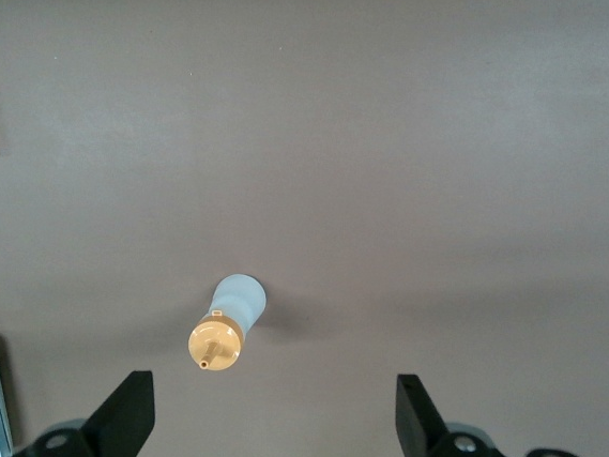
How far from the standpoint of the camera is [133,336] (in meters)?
0.58

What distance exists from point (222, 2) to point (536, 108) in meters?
0.42

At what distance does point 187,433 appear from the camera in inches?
23.76

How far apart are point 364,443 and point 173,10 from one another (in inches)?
25.48

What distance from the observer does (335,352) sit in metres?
0.58

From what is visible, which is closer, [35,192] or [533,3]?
[533,3]

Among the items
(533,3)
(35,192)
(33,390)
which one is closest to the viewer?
(533,3)

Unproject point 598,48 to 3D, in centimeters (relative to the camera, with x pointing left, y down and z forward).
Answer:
(-37.1, -22.7, 51.8)

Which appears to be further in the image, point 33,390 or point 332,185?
point 33,390

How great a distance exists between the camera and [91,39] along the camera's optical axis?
1.732 ft

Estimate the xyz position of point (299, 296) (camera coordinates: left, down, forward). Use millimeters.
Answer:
(7, 94, 571)

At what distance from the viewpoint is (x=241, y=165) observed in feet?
1.79

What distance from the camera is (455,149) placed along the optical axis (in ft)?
1.77

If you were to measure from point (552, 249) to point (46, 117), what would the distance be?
698mm

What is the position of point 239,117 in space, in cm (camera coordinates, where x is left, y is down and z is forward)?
(8.5, -14.4, 53.8)

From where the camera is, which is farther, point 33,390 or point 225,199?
point 33,390

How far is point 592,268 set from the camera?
21.93 inches

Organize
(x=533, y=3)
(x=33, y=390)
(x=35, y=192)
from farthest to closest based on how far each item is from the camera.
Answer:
(x=33, y=390)
(x=35, y=192)
(x=533, y=3)

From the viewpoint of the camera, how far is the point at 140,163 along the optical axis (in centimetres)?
54.9

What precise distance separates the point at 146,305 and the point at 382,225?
1.133ft

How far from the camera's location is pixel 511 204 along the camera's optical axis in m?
0.55

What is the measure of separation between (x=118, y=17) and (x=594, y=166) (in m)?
0.65

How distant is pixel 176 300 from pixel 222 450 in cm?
23.7
